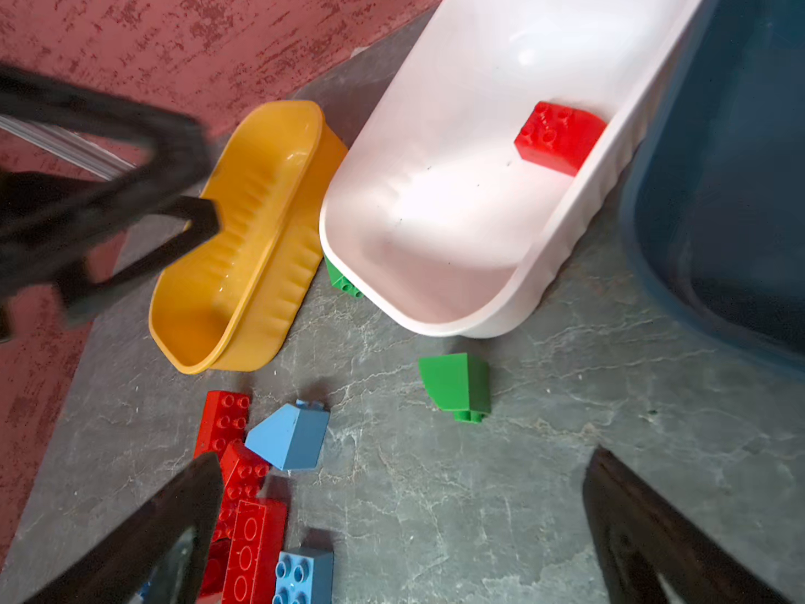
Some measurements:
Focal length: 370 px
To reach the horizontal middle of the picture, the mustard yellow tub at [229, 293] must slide right.
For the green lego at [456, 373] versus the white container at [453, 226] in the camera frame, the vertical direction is down.
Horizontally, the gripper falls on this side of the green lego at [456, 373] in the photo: left
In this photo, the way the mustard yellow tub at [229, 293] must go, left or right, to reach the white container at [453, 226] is right.
